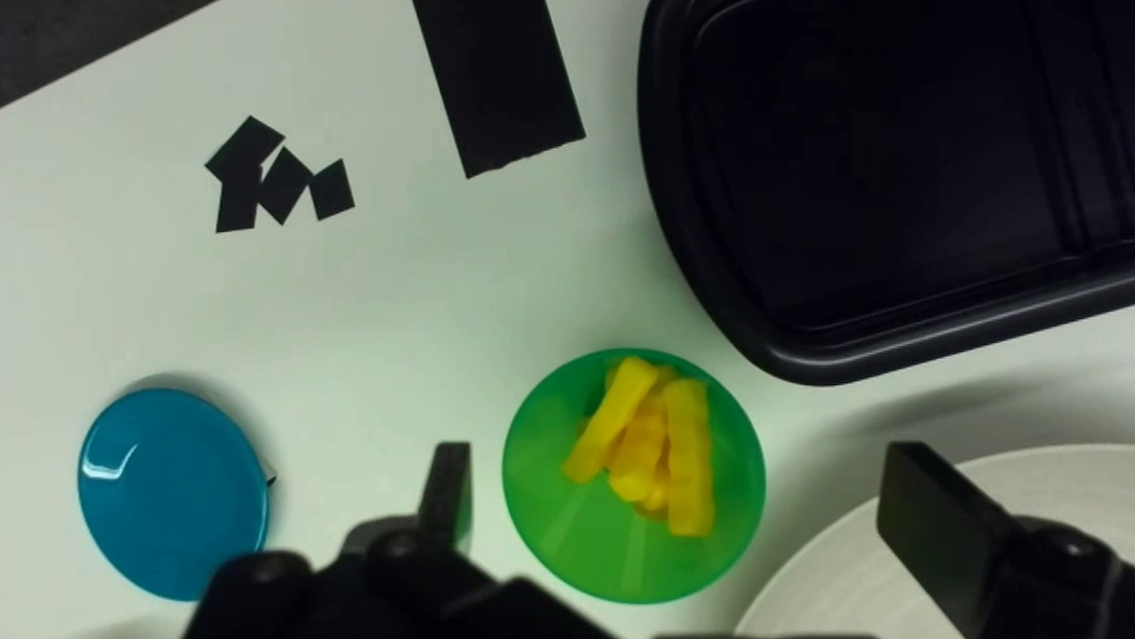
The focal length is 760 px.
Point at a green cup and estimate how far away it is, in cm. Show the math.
Pixel: (559, 514)
Opposite edges: (503, 476), (765, 476)
Size in the image = 765 − 503 = 262 px
Physical size ≈ 8.2 cm
Distance from the camera = focal length × physical size / size in the image = 760 × 8.2 / 262 = 23.8 cm
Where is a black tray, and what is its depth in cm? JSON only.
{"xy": [896, 203], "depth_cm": 26.8}
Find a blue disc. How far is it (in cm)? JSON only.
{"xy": [170, 493], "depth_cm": 34.4}
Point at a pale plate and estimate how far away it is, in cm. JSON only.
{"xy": [1081, 493], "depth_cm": 25.3}
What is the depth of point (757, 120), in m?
0.27
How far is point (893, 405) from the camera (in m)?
0.28
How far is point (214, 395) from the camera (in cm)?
33.8
